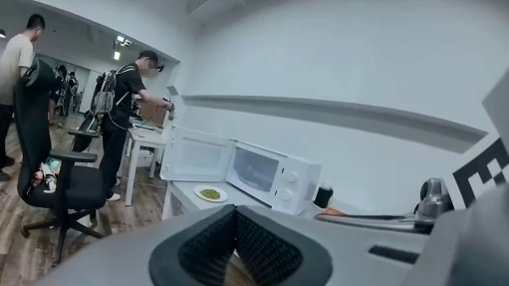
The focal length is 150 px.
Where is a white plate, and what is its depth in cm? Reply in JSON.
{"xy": [199, 188], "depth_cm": 65.0}
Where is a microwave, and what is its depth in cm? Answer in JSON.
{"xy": [283, 181], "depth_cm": 59.1}
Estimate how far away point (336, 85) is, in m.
1.06
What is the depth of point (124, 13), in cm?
172.9
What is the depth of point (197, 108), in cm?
255.4
